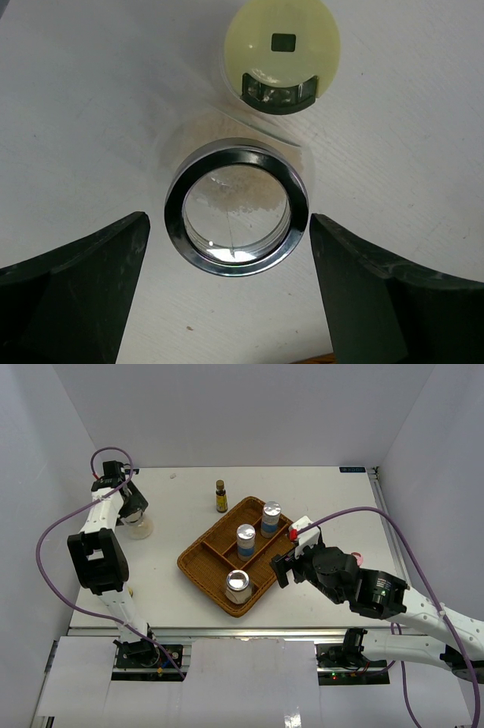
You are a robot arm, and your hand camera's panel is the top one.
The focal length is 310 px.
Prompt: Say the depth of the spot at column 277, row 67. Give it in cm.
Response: Close to 12.3 centimetres.

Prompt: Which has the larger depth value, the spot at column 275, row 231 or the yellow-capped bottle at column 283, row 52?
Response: the spot at column 275, row 231

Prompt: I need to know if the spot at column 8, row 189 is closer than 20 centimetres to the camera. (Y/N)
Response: N

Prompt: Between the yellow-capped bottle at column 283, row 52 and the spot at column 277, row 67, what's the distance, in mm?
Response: ~6 millimetres

